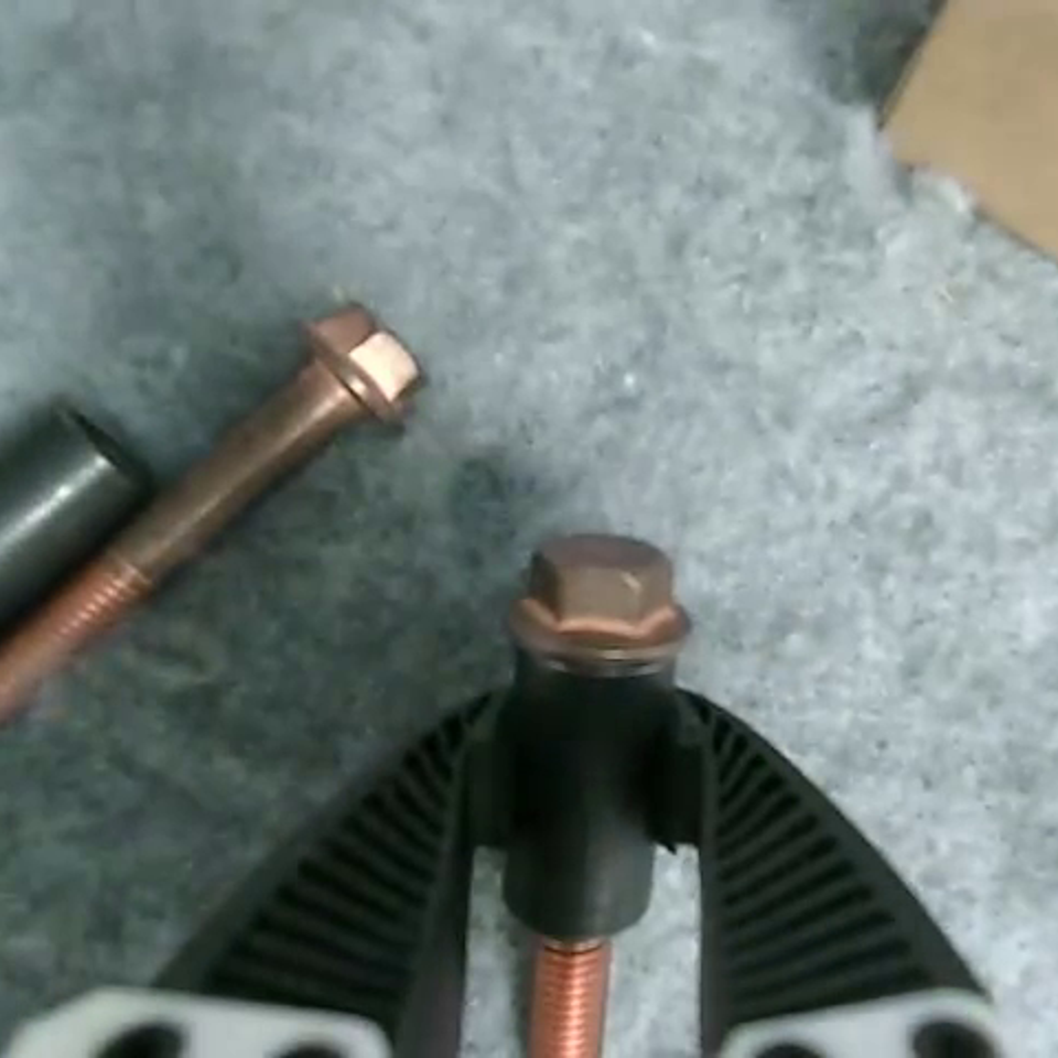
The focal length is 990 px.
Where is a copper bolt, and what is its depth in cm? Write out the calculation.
Location: (358, 375)
Edge pixels: (6, 720), (391, 335)
Apparent size = √((391 − 6)² + (720 − 335)²) = 544 px
True size ≈ 6.9 cm
Distance from the camera = focal length × true size / apparent size = 990 × 6.9 / 544 = 12.6 cm
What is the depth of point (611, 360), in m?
0.142
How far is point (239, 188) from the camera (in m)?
0.143
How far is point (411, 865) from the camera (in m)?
0.093
